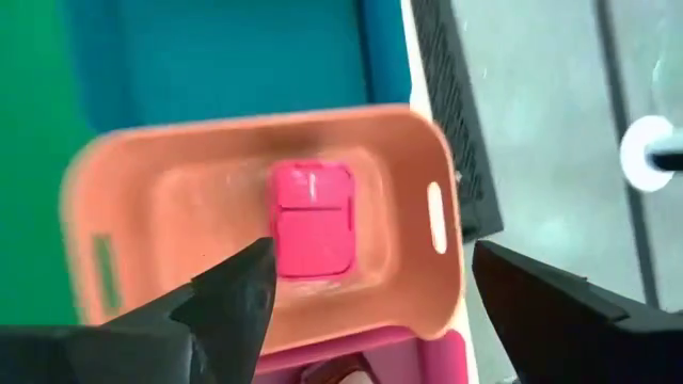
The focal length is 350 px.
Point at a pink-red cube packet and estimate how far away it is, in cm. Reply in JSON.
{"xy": [312, 217], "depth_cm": 18.5}
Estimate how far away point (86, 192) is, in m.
0.161
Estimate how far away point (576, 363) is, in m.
0.066
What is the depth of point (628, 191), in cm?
143.8
